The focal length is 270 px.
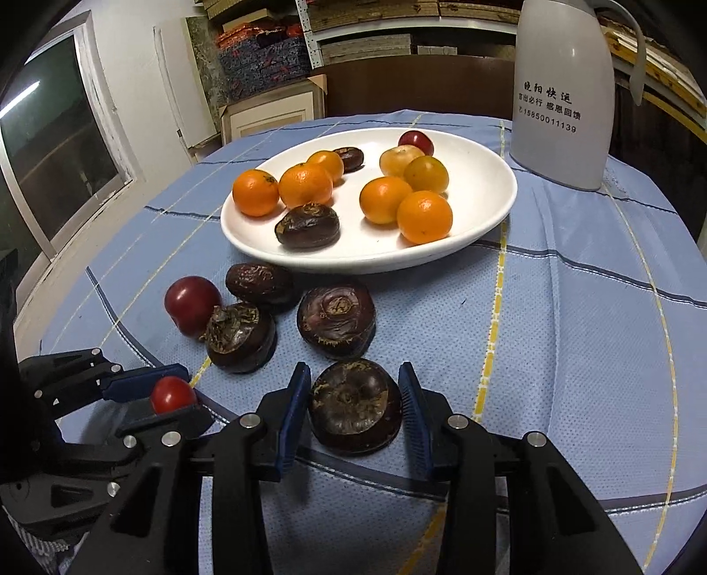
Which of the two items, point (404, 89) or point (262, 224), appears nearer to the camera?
point (262, 224)

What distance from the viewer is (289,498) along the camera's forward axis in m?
0.097

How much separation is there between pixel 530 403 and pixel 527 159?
0.956 feet

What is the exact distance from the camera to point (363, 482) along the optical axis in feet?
0.324

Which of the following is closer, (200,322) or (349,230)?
(200,322)

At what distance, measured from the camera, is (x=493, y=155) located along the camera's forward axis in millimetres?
204

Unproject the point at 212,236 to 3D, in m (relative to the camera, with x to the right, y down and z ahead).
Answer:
(-0.152, -0.069, 0.254)

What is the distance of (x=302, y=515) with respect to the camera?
0.299 ft

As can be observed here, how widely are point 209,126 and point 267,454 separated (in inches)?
65.10

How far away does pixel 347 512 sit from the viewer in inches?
3.56

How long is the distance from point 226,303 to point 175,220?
9.44 inches

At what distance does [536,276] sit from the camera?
15.3 centimetres

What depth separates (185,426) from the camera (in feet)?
0.358

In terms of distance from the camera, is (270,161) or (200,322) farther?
(270,161)

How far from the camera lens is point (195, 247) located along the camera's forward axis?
0.812 feet

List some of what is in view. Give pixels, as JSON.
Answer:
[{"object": "dark brown water chestnut", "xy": [354, 406]}, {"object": "window", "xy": [48, 146]}]

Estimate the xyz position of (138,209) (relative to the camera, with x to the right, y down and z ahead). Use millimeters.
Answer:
(-1052, -442, 945)

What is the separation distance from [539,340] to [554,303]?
32mm
